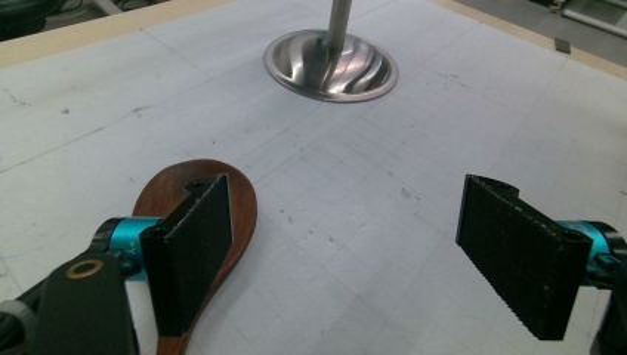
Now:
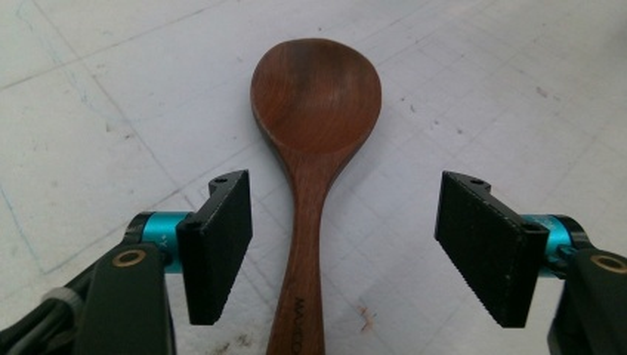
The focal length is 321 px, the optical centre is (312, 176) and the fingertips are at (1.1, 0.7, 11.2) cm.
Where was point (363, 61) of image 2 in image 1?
[243, 179]
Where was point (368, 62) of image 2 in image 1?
[248, 181]
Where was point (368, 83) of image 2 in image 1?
[246, 202]
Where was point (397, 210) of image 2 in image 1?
[264, 331]
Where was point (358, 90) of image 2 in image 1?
[236, 210]
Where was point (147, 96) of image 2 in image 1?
[28, 228]
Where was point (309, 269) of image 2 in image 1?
out of view
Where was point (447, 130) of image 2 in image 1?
[319, 240]
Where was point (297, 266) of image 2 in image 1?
out of view
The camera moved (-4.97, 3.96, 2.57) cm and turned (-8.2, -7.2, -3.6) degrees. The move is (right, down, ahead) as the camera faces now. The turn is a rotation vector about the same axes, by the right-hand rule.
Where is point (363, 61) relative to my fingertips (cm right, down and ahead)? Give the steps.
Same point in image 1: (243, 179)
Lens distortion: small
With the camera's turn undone = (243, 179) rotated by (8.2, 7.2, 3.6) degrees = (285, 130)
Disparity in x = 285 - 363 = -78 px
Pixels from centre = 285 - 312 = -27 px
Depth = (focal length * move right - pixels from centre * move ahead) / disparity = (321 * (-4.97) - (-27) * 2.57) / (-78) = (-1595.37 - (-69.39)) / (-78) = -1525.98 / (-78) = 19.6 cm
Right of the camera = (x - centre x) * depth / focal length = (363 - 312) * 19.6 / 321 = 3.1 cm
Down from the camera = (y - centre y) * depth / focal length = (61 - 176) * 19.6 / 321 = -7.0 cm
Offset = (right, down, depth) - fingertips = (3.1, -7.0, 19.6) - (1.1, 0.7, 11.2) = (2.0, -7.7, 8.4) cm
Between the fingers? no
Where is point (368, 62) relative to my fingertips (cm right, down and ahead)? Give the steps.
Same point in image 1: (248, 181)
Lens distortion: small
With the camera's turn undone = (248, 181) rotated by (8.2, 7.2, 3.6) degrees = (290, 132)
Disparity in x = 290 - 368 = -78 px
Pixels from centre = 290 - 312 = -22 px
Depth = (focal length * move right - pixels from centre * move ahead) / disparity = (321 * (-4.97) - (-22) * 2.57) / (-78) = (-1595.37 - (-56.54)) / (-78) = -1538.83 / (-78) = 19.7 cm
Right of the camera = (x - centre x) * depth / focal length = (368 - 312) * 19.7 / 321 = 3.4 cm
Down from the camera = (y - centre y) * depth / focal length = (62 - 176) * 19.7 / 321 = -7.0 cm
Offset = (right, down, depth) - fingertips = (3.4, -7.0, 19.7) - (1.1, 0.7, 11.2) = (2.3, -7.7, 8.5) cm
Between the fingers? no
